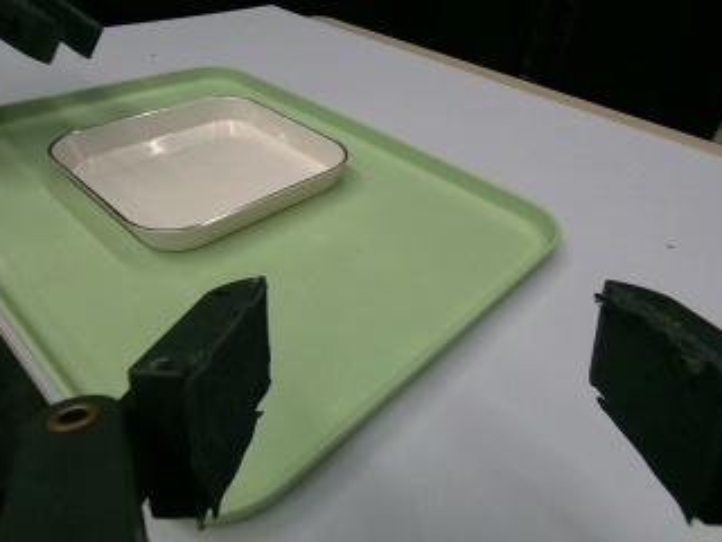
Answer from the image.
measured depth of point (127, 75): 483 mm
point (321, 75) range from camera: 515 mm
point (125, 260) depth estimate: 265 mm
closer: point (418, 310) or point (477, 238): point (418, 310)
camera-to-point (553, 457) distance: 191 mm
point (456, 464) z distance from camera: 188 mm
